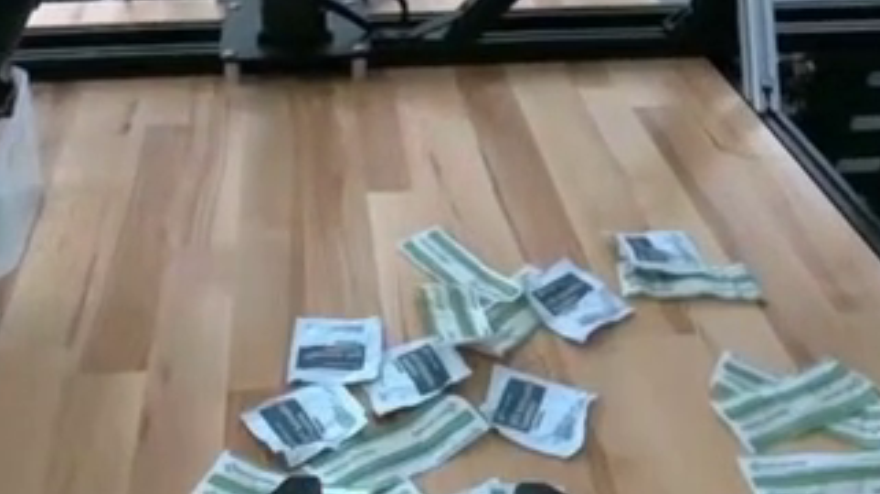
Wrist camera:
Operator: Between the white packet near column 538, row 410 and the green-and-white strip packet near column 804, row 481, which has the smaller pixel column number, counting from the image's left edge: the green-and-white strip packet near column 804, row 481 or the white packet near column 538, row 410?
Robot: the white packet
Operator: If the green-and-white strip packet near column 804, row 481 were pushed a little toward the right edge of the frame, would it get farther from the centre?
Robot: yes
